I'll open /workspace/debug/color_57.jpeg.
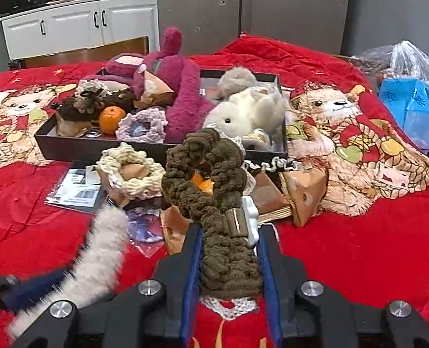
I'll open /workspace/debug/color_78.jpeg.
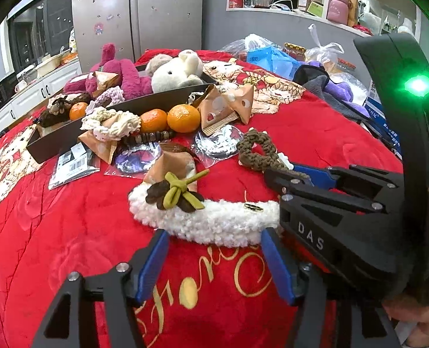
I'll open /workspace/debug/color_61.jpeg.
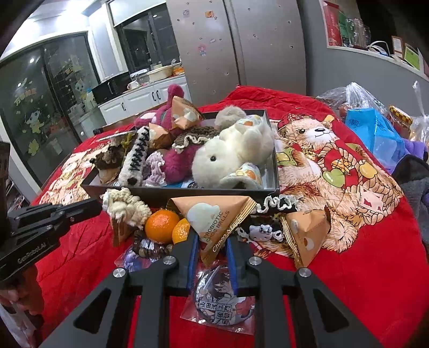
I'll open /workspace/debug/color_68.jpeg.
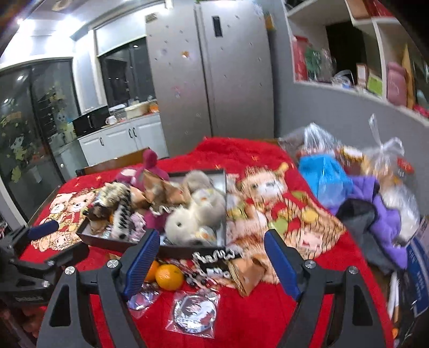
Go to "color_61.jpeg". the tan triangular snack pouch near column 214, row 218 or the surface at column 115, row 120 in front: The tan triangular snack pouch near column 214, row 218.
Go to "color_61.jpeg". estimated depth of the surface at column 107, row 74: 1572mm.
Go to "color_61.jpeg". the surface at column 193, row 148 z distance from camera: 201mm.
